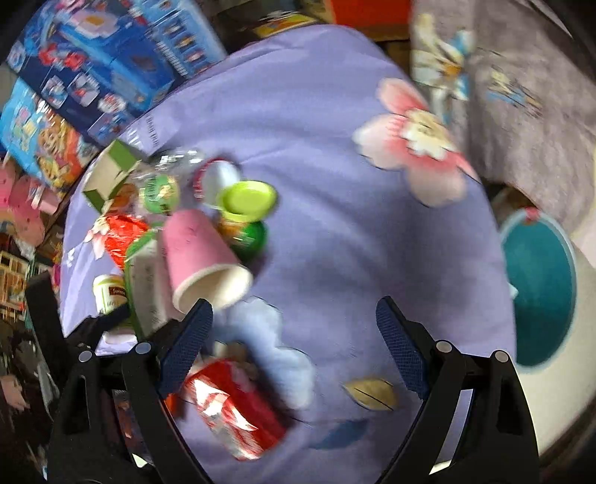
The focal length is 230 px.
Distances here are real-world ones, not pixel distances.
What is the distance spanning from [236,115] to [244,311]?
10.71 inches

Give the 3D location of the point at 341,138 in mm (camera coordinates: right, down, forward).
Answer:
(51, -112, 233)

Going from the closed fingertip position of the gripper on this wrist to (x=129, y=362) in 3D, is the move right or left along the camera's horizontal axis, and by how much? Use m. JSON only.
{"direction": "left", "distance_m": 0.059}

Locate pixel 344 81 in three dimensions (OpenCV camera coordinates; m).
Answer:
(0.064, -0.208, 0.244)

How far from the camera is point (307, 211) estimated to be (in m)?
0.22

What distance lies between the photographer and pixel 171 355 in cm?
6.7

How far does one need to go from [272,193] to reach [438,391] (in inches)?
8.66

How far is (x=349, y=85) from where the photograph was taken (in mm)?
238

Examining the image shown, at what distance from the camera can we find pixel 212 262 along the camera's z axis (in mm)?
167

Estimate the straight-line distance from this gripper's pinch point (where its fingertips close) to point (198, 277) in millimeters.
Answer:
80

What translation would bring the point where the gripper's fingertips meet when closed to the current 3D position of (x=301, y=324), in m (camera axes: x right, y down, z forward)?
(0.005, 0.038, 0.060)

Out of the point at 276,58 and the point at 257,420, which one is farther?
the point at 276,58

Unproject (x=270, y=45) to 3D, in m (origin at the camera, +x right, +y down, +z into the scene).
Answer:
(-0.043, -0.339, 0.292)

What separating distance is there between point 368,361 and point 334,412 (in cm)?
5.6

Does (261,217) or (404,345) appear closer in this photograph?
(404,345)

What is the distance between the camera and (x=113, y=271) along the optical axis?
28.8cm

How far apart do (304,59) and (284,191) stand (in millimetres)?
245

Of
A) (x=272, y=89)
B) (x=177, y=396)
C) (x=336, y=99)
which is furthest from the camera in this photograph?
(x=272, y=89)

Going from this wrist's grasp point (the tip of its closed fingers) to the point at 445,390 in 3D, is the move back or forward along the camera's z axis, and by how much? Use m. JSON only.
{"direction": "back", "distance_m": 0.083}

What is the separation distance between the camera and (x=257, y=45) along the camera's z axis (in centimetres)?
29.4

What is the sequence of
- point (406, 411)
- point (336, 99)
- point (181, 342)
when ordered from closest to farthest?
point (181, 342)
point (406, 411)
point (336, 99)

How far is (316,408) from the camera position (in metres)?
0.16

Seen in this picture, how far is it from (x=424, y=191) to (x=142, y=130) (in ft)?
1.63

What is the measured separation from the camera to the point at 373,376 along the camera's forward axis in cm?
15.7

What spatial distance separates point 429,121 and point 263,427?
0.33 m

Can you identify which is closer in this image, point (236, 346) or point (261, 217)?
point (236, 346)

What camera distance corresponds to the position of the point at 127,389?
0.04 meters
